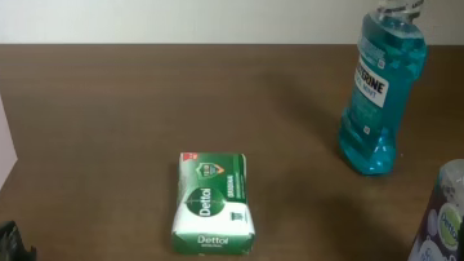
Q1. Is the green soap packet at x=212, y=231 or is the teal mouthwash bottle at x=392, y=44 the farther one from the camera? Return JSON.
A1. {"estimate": "teal mouthwash bottle"}

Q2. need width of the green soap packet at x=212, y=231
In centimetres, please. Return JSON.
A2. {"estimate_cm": 4.9}

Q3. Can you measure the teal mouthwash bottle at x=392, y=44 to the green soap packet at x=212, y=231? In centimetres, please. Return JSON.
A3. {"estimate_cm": 19.8}

